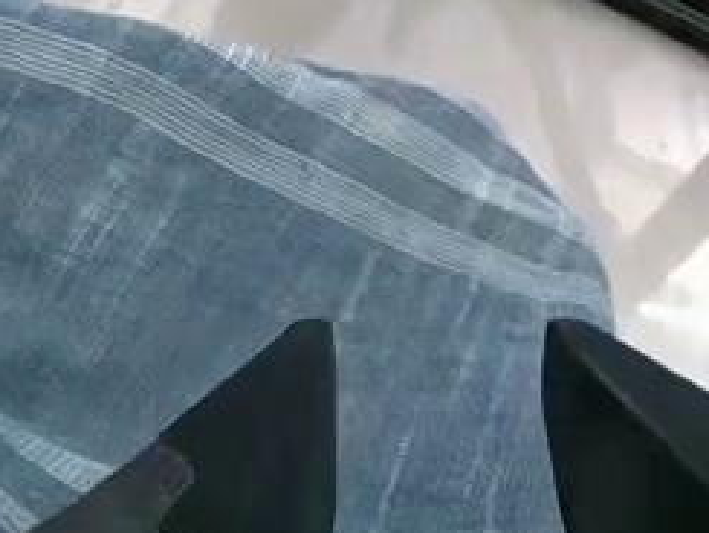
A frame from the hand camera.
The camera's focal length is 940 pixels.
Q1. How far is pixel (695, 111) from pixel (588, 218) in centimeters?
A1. Somewhere around 17 cm.

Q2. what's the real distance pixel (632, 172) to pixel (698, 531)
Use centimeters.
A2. About 48 cm apart.

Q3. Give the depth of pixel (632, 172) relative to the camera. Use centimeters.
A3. Approximately 53 cm.

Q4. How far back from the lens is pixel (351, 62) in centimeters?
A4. The camera is 49 cm from pixel (351, 62).

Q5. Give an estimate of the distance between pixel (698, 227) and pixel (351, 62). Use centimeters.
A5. They're about 21 cm apart.

